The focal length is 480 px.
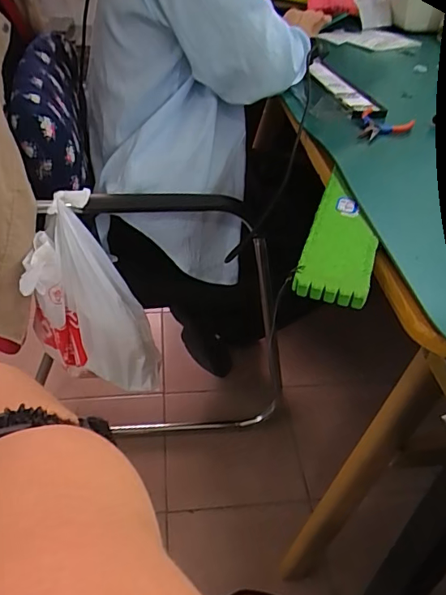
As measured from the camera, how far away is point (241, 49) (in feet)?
2.344

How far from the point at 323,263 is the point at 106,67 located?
0.672 metres

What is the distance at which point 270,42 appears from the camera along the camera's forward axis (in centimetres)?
70.4

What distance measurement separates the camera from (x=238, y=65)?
74.5 cm

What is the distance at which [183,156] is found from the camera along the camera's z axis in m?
0.813

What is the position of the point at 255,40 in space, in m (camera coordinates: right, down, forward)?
(0.048, -0.377, 0.698)

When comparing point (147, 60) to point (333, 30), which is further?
point (333, 30)

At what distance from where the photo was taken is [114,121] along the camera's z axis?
84.4 centimetres

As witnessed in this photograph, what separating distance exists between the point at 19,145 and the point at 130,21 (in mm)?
270

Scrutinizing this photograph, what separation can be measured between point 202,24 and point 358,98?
0.266 meters

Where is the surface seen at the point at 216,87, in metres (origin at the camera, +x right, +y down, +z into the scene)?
(-0.012, -0.353, 0.801)

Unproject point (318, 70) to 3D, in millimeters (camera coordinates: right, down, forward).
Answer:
(172, -409, 858)

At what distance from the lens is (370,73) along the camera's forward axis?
3.613ft

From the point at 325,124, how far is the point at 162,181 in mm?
280

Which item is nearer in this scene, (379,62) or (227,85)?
(227,85)

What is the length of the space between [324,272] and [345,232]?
0.068 metres

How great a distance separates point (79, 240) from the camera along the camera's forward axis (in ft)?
2.549

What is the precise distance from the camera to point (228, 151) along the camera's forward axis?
839 mm

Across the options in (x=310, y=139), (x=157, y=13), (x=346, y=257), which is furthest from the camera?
(x=157, y=13)

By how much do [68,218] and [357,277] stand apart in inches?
20.83

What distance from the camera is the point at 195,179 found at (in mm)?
827

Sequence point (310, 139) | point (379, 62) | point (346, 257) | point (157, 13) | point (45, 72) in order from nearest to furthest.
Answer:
point (346, 257) < point (310, 139) < point (157, 13) < point (45, 72) < point (379, 62)

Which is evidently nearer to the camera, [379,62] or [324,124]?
[324,124]
